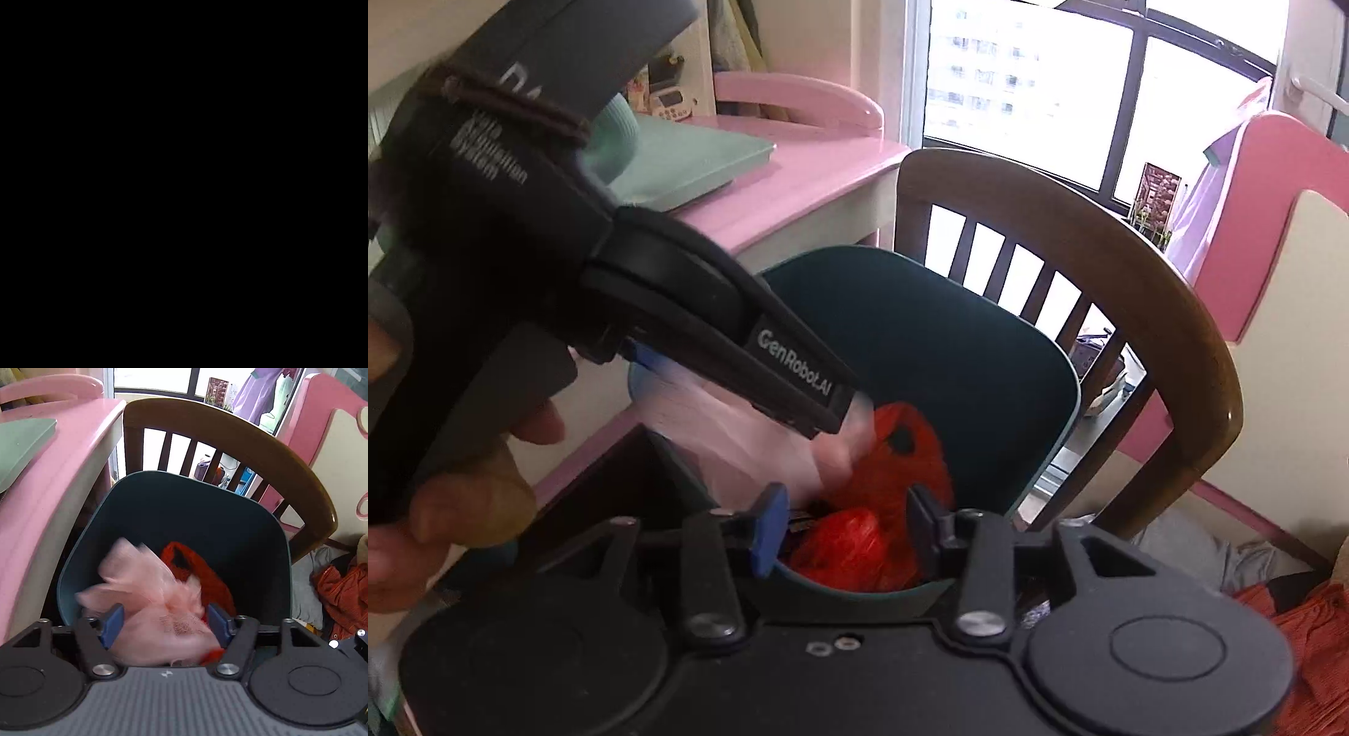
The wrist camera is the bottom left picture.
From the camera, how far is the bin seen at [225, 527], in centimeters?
approx. 30.8 centimeters

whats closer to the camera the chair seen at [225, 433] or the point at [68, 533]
the point at [68, 533]

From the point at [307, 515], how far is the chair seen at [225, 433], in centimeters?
approx. 20.1 centimeters

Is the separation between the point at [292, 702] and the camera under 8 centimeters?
yes

